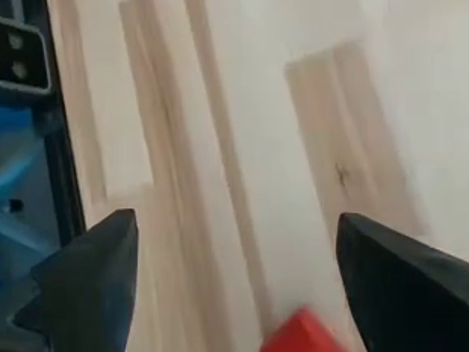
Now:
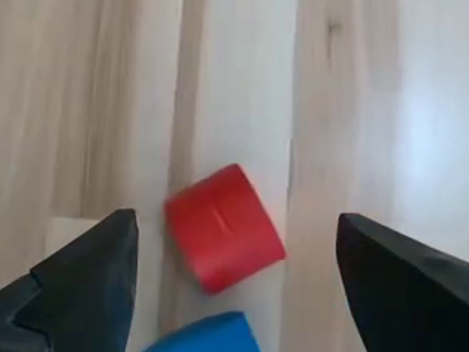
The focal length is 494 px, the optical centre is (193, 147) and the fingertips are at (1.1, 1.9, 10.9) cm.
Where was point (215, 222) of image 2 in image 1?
out of view
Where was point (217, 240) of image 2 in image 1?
out of view
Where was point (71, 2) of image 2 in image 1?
[158, 211]
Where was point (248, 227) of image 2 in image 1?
out of view
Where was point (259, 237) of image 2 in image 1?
out of view
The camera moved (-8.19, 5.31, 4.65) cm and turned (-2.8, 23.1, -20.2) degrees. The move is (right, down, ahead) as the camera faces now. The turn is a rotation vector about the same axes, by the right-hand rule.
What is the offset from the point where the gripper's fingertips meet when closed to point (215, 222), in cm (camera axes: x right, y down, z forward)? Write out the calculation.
Match in image 1: out of view, so can't triangulate
Estimated depth ≈ 15.9 cm
Right of the camera = (x − centre x) × depth ÷ focal length = (215 − 193) × 15.9 ÷ 494 = 0.7 cm
Down from the camera = (y − centre y) × depth ÷ focal length = (222 − 147) × 15.9 ÷ 494 = 2.4 cm
Offset = (right, down, depth) − fingertips = (0.7, 2.4, 15.9) − (1.1, 1.9, 10.9) = (-0.4, 0.5, 5.0) cm
Between the fingers? no
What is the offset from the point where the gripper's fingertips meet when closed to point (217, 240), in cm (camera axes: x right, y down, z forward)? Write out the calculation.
Match in image 1: out of view, so can't triangulate
Estimated depth ≈ 15.8 cm
Right of the camera = (x − centre x) × depth ÷ focal length = (217 − 193) × 15.8 ÷ 494 = 0.8 cm
Down from the camera = (y − centre y) × depth ÷ focal length = (240 − 147) × 15.8 ÷ 494 = 3.0 cm
Offset = (right, down, depth) − fingertips = (0.8, 3.0, 15.8) − (1.1, 1.9, 10.9) = (-0.3, 1.1, 4.9) cm
Between the fingers? no
